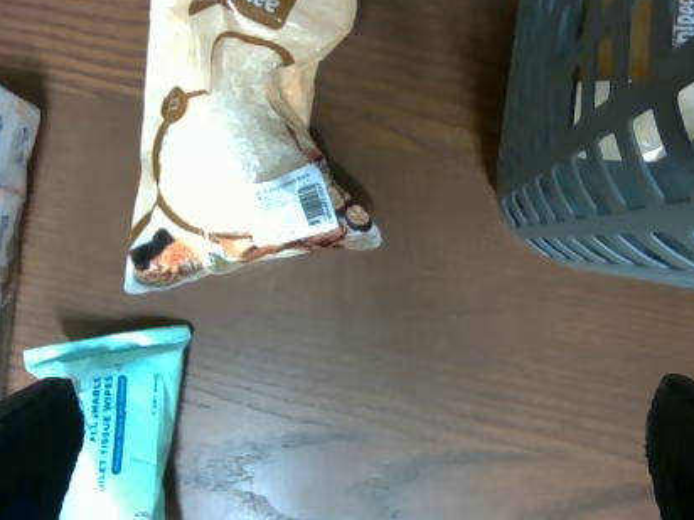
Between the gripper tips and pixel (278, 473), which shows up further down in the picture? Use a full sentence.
In the picture, pixel (278, 473) appears further down.
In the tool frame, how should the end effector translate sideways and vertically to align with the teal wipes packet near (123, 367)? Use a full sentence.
To center the teal wipes packet near (123, 367) on the tool axis, the gripper moves 11.8 cm left and 13.4 cm down.
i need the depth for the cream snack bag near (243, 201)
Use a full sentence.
In this image, the depth of the cream snack bag near (243, 201) is roughly 32.0 cm.
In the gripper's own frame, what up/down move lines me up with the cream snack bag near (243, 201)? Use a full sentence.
The gripper's vertical error to the cream snack bag near (243, 201), expressed in its own frame, is 6.0 cm down.
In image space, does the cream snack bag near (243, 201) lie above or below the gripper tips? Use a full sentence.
The cream snack bag near (243, 201) appears above the gripper tips in the image.
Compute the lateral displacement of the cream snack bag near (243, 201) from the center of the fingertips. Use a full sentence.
Measured left/right from the fingertips, the cream snack bag near (243, 201) sits 5.5 cm left.
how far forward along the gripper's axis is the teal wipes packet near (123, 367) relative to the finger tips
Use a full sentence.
In the pointing direction, the distance still to close between the jaws and the teal wipes packet near (123, 367) is 16.2 cm.
